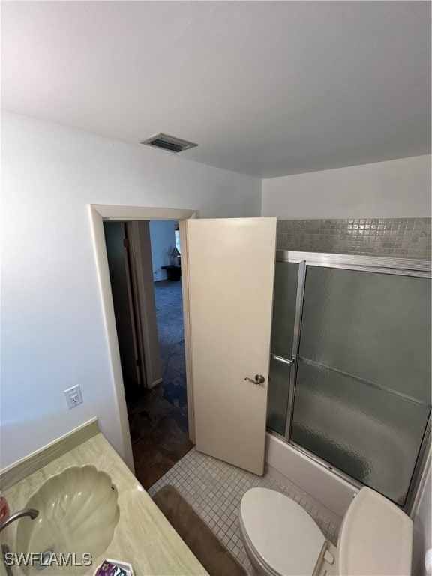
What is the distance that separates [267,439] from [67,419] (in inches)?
55.9

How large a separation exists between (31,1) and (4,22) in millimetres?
105

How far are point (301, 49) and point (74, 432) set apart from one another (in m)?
1.80

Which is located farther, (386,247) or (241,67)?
(386,247)

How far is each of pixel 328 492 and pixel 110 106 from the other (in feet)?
7.92

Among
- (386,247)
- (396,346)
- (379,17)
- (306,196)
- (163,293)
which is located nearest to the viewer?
(379,17)

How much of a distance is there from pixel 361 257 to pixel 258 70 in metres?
0.98

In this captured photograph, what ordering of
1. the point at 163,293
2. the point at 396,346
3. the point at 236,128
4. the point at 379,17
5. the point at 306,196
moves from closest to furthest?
the point at 379,17 → the point at 236,128 → the point at 396,346 → the point at 306,196 → the point at 163,293

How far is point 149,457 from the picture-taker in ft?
6.27

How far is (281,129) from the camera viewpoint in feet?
3.37

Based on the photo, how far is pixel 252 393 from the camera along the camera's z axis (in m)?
1.60

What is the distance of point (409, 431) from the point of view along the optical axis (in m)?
1.25

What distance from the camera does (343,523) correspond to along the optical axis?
918 millimetres

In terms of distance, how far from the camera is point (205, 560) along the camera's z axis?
132cm

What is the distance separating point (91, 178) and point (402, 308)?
5.50ft

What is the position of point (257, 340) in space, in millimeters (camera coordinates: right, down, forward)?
(268, 336, 1479)

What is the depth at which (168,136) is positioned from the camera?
3.64 ft

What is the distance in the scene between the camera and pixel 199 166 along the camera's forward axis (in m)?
1.58

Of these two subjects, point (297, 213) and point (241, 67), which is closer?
point (241, 67)

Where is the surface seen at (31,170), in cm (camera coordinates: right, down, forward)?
(-75, -48, 93)

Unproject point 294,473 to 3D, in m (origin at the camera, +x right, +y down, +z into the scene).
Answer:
(0.58, 1.37, 1.70)

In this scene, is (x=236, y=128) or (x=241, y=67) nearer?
(x=241, y=67)

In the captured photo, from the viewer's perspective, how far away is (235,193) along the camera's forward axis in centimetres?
191
